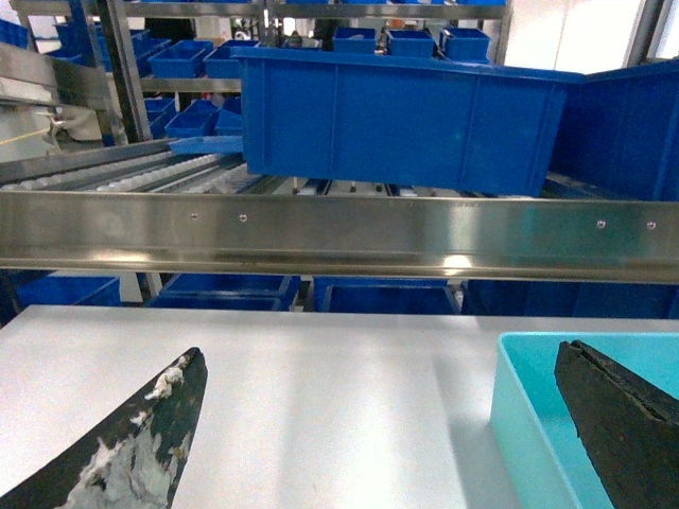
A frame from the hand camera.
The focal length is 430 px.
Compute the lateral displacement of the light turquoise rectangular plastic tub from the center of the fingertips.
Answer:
12.6 cm to the right, roughly.
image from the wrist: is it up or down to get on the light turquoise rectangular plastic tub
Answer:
Should be down.
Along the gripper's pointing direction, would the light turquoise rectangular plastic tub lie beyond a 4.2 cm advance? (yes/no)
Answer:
Yes.
